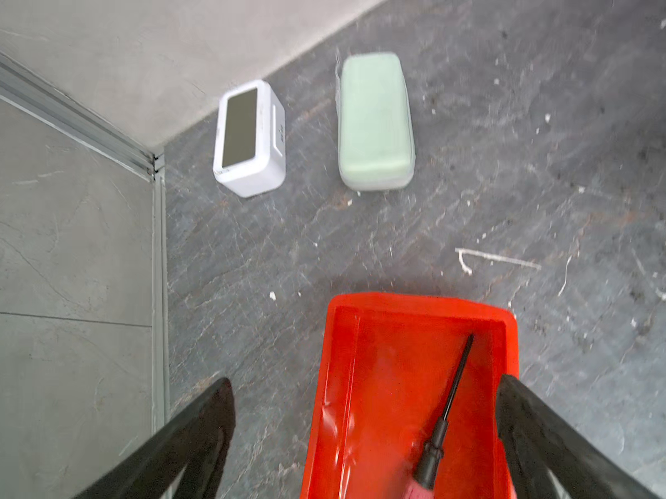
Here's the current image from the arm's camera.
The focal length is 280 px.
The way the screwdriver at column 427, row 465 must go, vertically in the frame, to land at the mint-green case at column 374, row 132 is up.
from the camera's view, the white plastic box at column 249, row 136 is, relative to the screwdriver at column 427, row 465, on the left.
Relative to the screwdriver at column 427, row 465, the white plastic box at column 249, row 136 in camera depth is farther.
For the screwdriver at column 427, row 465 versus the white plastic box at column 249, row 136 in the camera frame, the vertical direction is down.
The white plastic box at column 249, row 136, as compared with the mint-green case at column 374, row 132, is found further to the left in the image.
